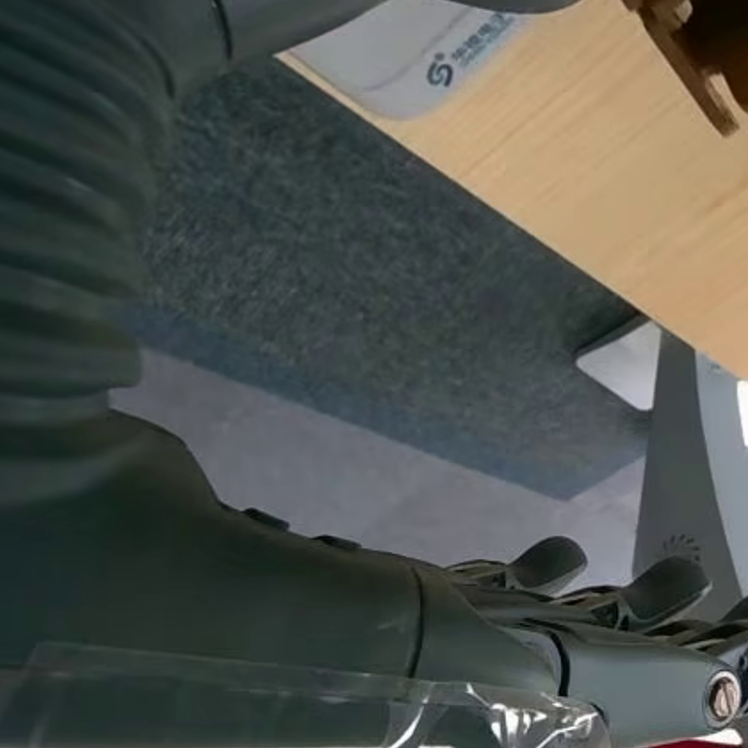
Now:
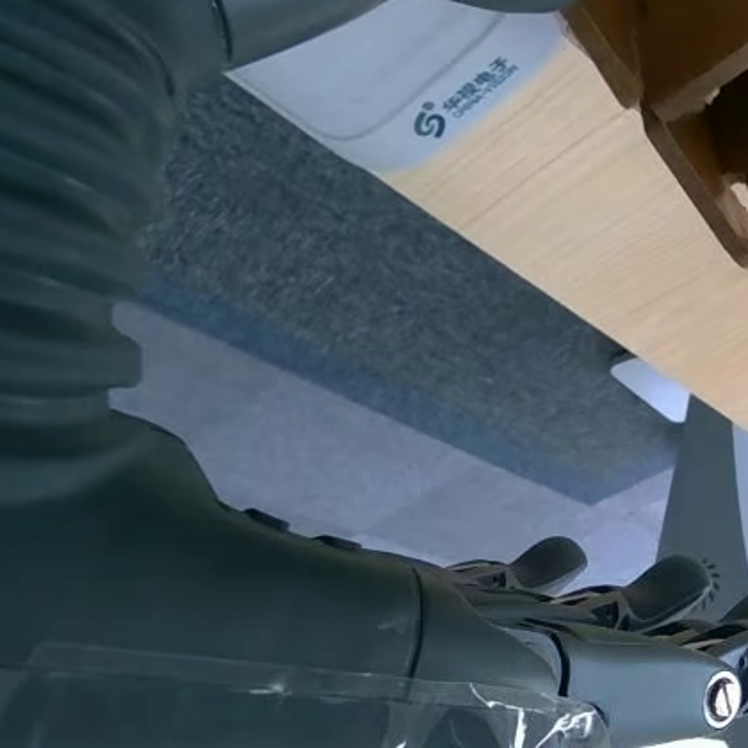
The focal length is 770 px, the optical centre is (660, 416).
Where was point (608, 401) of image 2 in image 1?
[575, 395]
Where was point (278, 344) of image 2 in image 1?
[244, 360]
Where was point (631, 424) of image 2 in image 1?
[600, 416]
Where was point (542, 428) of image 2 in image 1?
[512, 426]
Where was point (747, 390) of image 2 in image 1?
[719, 325]
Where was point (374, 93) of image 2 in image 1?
[394, 46]
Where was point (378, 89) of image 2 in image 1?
[397, 43]
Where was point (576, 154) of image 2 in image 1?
[559, 102]
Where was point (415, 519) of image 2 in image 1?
[392, 529]
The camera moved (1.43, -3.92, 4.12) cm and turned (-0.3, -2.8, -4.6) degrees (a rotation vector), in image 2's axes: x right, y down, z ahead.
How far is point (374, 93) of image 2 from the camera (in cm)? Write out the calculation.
Same point in image 1: (394, 46)
Lens distortion: small
With the camera's turn undone = (394, 46) rotated by (0.3, 2.8, 4.6) degrees = (465, 28)
Disparity in x = 465 - 374 = 91 px
Pixels from centre = 465 - 660 = -195 px
Depth = (focal length × move right - pixels from centre × move ahead) / disparity = (770 × 1.43 - (-195) × 4.12) / 91 = (1101.1 - (-803.4)) / 91 = 1904.5 / 91 = 20.9 cm
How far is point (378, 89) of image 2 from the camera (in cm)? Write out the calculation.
Same point in image 1: (397, 43)
Lens distortion: small
With the camera's turn undone = (397, 43) rotated by (0.3, 2.8, 4.6) degrees = (468, 25)
Disparity in x = 468 - 378 = 90 px
Pixels from centre = 468 - 660 = -192 px
Depth = (focal length × move right - pixels from centre × move ahead) / disparity = (770 × 1.43 - (-192) × 4.12) / 90 = (1101.1 - (-791.04)) / 90 = 1892.14 / 90 = 21.0 cm
